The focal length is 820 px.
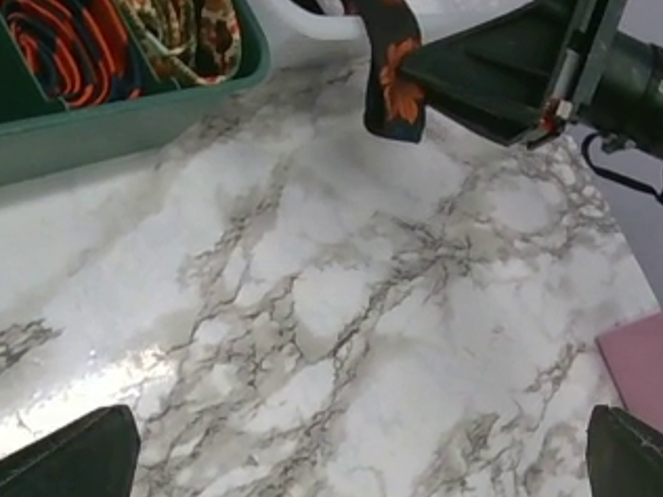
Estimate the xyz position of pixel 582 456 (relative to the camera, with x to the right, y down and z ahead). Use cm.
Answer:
(19.2, 15.9, 60.7)

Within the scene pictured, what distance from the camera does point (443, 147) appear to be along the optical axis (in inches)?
25.54

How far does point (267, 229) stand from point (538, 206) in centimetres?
29.5

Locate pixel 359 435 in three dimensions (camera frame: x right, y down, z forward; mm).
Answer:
(17, 111, 482)

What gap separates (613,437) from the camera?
0.13 meters

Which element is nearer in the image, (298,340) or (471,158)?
(298,340)

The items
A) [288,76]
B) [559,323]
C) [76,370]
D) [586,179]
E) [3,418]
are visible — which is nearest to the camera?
[3,418]

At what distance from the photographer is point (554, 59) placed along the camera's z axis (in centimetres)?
44.7

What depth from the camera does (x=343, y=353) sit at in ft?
1.64

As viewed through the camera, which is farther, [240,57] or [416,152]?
[416,152]

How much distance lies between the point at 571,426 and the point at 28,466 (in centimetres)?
56.1

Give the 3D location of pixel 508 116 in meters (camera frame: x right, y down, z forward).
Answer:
(0.098, -0.072, 0.455)

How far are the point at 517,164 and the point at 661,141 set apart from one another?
261mm

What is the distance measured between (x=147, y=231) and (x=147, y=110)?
0.09 meters

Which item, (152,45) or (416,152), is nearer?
(152,45)

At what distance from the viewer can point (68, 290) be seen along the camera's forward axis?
407mm

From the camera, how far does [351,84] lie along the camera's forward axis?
606mm

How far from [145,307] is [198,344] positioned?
3.4 centimetres

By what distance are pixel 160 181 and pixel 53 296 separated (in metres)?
0.10

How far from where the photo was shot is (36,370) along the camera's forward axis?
38.1 centimetres

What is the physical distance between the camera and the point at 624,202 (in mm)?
817

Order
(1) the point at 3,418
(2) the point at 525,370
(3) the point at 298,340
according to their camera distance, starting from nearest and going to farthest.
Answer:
(1) the point at 3,418
(3) the point at 298,340
(2) the point at 525,370

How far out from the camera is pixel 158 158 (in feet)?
1.55
